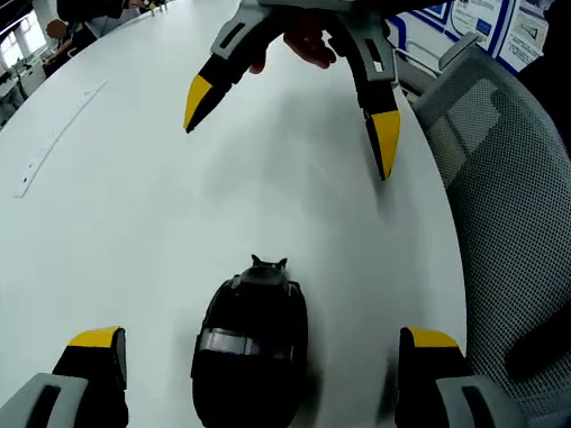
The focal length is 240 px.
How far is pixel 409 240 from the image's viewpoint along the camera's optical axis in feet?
0.651

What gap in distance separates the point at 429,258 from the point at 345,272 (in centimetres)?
8.8

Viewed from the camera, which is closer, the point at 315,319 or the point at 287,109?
the point at 315,319

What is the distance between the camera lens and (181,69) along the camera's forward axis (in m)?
0.348

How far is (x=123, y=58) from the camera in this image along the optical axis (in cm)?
42.1

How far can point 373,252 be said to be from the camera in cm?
19.1

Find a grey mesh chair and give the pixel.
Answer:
[513, 173]

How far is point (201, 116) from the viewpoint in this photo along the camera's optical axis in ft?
0.584

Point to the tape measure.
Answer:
(252,346)

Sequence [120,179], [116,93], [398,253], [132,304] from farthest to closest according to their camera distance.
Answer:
[116,93] → [120,179] → [398,253] → [132,304]

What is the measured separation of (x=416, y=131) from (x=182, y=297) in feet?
1.108

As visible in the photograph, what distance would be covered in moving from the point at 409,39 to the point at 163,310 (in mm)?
1978

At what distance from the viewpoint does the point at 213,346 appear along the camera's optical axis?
0.070 m

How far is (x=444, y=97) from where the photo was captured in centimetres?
25.5

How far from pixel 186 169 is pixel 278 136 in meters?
0.105

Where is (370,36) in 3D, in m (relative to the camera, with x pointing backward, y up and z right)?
(-0.125, 0.124, 0.062)

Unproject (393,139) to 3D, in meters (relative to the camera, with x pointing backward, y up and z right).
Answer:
(-0.148, 0.052, 0.076)

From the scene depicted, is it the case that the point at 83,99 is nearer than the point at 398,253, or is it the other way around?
the point at 398,253

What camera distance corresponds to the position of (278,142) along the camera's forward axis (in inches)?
9.74
